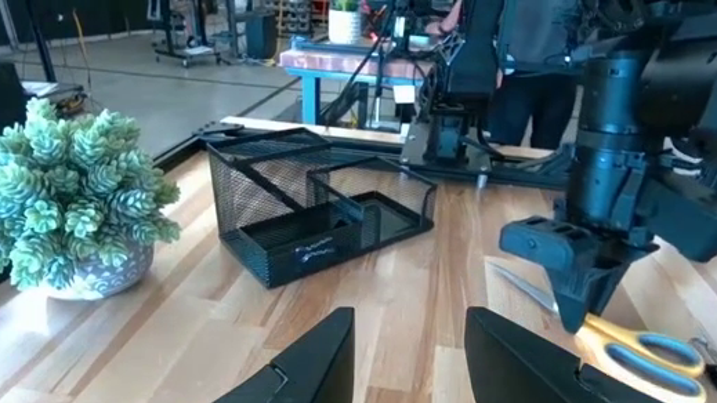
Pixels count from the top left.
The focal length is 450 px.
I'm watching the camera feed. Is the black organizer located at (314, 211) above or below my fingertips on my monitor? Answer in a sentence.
The black organizer located at (314, 211) appears above the fingertips in the picture.
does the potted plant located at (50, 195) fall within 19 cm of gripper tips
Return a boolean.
False
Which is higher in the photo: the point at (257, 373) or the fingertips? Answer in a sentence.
In the photo, the fingertips appear higher than the point at (257, 373).
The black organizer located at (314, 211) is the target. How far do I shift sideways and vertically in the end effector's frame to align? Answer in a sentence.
Move the gripper 7.6 cm to the left and 6.1 cm down.
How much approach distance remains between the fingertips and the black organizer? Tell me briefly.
34.6 cm.
